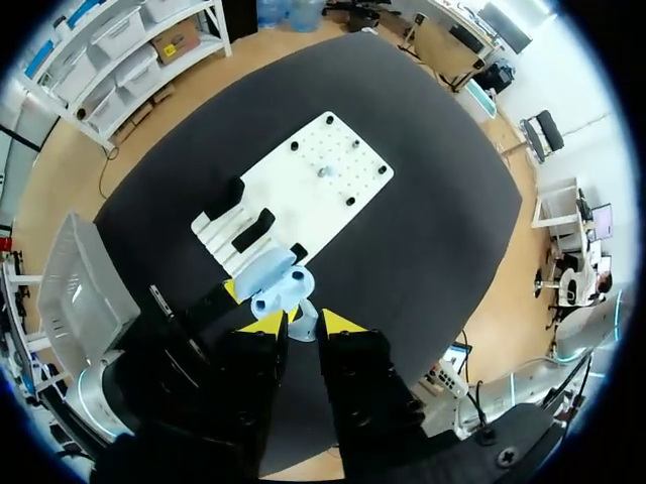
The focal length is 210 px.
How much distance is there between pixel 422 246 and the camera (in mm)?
327

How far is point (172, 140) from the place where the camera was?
0.295 meters

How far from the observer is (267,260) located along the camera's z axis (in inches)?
5.25

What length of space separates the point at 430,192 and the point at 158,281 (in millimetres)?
489

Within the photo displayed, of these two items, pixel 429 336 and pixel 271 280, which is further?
pixel 429 336

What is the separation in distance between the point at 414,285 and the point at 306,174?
250mm

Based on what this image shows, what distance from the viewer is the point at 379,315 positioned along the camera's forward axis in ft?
1.014

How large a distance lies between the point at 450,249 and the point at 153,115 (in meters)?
1.759

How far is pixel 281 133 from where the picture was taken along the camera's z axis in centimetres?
31.6

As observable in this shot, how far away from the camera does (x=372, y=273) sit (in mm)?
313

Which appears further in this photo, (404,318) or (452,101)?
(452,101)

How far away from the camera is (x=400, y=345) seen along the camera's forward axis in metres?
0.309

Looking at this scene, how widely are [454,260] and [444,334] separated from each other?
145mm

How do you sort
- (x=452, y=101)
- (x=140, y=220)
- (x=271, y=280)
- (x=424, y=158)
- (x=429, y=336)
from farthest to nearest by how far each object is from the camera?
(x=452, y=101) > (x=424, y=158) > (x=429, y=336) > (x=140, y=220) > (x=271, y=280)

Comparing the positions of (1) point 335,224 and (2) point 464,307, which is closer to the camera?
(1) point 335,224

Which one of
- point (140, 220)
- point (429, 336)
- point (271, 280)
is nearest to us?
point (271, 280)

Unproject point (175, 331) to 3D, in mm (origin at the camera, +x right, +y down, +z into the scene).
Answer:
(-106, 75, 131)

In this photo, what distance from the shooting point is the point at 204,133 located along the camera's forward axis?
303mm

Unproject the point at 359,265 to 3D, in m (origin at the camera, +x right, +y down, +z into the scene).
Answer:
(0.074, 0.045, 0.312)

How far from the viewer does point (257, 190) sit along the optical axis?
0.298m

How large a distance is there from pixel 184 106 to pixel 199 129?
3.971 feet

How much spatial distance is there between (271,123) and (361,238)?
0.238m

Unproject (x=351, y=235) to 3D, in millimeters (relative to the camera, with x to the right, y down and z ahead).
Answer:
(61, 0, 314)
